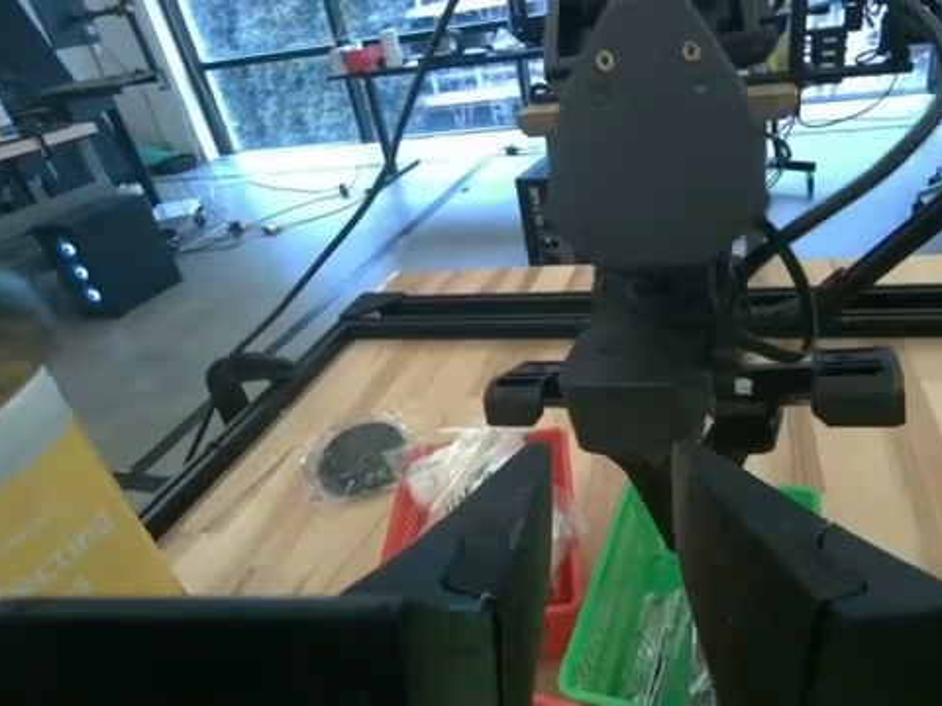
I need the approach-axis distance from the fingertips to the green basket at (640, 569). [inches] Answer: Around 9.0 inches
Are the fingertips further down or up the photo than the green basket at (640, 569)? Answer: Up
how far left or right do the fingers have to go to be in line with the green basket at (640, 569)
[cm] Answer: Right: 3.7 centimeters
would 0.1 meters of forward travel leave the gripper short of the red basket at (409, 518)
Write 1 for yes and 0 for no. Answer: 1
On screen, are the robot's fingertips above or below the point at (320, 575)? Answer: Above
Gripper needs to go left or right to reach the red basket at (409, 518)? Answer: Left
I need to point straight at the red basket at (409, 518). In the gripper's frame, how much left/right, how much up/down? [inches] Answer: Left: 4.3 inches, down: 7.0 inches
